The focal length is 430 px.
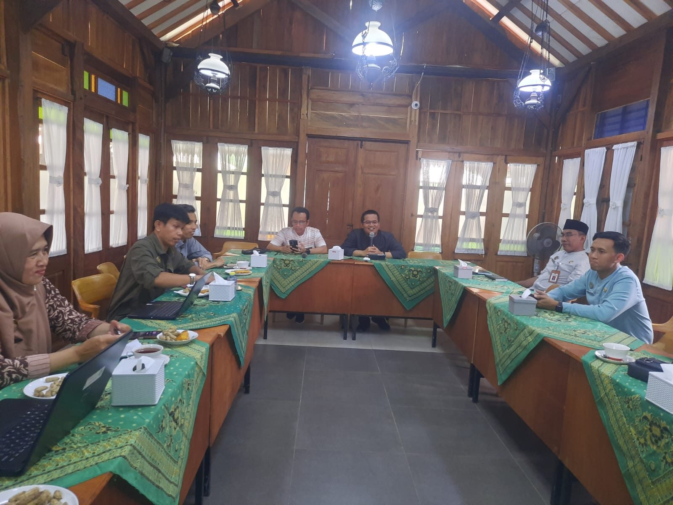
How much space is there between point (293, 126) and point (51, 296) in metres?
5.03

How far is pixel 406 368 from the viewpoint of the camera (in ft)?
12.7

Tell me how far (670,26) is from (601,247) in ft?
10.9

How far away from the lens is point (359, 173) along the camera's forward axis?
6500 mm

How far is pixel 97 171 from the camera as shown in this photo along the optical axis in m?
4.68

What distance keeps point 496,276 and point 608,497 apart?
2552 millimetres

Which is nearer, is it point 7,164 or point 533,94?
point 7,164

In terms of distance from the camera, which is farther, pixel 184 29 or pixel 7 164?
pixel 184 29

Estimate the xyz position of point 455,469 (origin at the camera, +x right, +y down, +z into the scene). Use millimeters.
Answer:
(670, 1223, 2420)

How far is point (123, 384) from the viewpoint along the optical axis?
1271 mm

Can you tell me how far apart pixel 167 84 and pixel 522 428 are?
612cm

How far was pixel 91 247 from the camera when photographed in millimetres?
4660

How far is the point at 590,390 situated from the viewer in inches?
76.4

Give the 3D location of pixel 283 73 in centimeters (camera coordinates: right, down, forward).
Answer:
(-79, -265, 634)

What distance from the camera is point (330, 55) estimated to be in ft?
20.4

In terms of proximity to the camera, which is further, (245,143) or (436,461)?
(245,143)

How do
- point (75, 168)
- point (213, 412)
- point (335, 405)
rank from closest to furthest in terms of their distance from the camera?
point (213, 412)
point (335, 405)
point (75, 168)

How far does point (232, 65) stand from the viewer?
596 centimetres

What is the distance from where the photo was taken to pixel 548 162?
21.7ft

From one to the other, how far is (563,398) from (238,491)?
170cm

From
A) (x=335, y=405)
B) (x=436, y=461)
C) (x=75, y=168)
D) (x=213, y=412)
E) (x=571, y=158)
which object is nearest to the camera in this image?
(x=213, y=412)

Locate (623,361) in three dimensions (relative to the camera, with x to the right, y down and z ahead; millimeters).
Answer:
(1299, 493, 1944)

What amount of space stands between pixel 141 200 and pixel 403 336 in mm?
3944
